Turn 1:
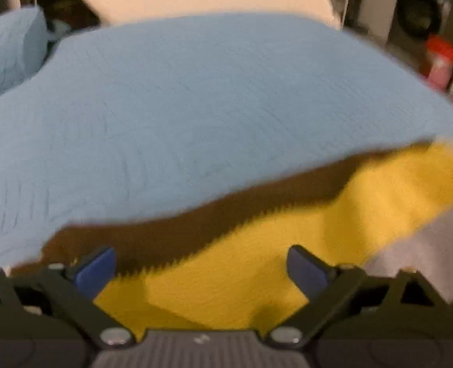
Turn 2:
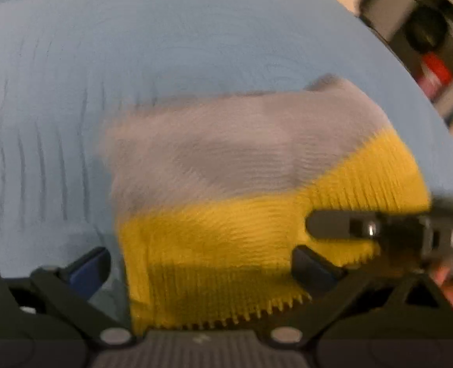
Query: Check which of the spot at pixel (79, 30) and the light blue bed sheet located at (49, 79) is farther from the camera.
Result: The spot at pixel (79, 30)
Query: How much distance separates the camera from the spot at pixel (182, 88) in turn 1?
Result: 377 mm
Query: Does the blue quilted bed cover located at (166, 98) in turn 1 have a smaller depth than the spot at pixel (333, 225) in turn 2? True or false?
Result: False
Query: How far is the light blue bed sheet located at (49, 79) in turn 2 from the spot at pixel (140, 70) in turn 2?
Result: 92 mm
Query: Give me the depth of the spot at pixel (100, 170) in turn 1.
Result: 260 mm
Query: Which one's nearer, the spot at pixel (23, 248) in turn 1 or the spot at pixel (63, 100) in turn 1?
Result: The spot at pixel (23, 248) in turn 1
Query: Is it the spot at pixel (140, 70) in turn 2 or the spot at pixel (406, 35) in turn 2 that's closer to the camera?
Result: The spot at pixel (140, 70) in turn 2
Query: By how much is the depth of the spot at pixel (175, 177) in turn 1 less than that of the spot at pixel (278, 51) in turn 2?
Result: 132 mm
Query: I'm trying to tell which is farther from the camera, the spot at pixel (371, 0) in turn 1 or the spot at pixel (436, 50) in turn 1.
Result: The spot at pixel (371, 0) in turn 1
